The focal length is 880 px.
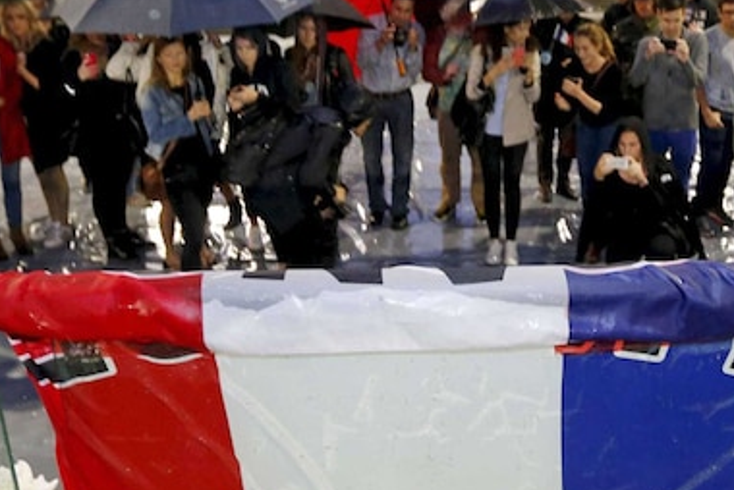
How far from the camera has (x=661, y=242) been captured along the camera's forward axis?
4.78 m

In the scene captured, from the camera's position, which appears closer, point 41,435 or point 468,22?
point 41,435

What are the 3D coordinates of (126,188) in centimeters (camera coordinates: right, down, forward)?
(-178, -44, 669)

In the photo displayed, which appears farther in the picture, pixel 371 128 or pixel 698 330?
pixel 371 128

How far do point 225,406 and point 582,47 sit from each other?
436 centimetres

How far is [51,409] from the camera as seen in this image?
262 centimetres

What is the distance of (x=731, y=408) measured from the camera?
8.15 ft

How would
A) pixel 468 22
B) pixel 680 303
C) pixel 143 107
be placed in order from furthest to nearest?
1. pixel 468 22
2. pixel 143 107
3. pixel 680 303

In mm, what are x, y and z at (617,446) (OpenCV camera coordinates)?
(718, 569, 2537)

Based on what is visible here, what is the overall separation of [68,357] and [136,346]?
19 centimetres

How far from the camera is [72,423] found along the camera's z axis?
2.64m

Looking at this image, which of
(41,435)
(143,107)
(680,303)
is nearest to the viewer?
(680,303)

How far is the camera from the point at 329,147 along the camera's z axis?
5301 mm

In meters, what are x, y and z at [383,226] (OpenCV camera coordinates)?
(0.15, -0.17, 7.26)

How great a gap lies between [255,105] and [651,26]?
11.9ft

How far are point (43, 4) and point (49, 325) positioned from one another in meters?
5.86

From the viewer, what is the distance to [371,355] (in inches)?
96.4

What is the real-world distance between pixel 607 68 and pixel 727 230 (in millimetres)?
1774

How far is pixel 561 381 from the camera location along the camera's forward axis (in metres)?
2.45

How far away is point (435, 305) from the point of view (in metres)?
2.40

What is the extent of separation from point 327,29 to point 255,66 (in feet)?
3.24

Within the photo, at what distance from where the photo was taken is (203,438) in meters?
2.60

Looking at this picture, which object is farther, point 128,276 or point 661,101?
point 661,101
